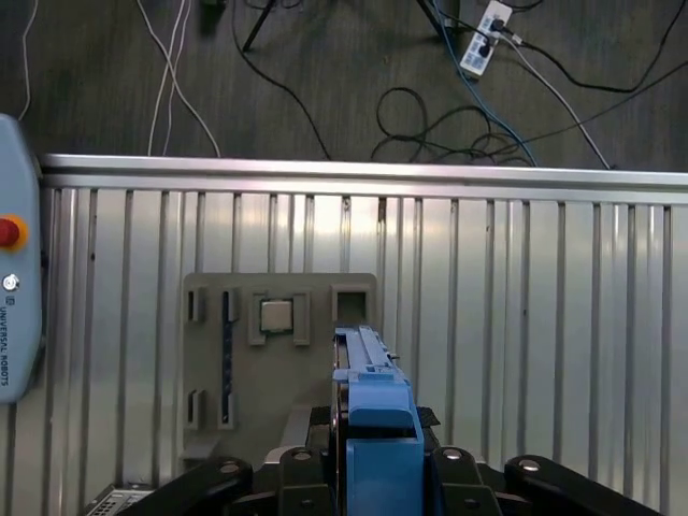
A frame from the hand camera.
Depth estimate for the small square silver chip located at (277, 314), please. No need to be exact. 45 cm.
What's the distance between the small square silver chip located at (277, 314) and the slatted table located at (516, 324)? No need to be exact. 26 cm.
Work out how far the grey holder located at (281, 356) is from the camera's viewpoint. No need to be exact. 46 cm.
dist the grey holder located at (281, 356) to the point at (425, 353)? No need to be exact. 16 cm.
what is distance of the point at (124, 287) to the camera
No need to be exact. 47 cm.
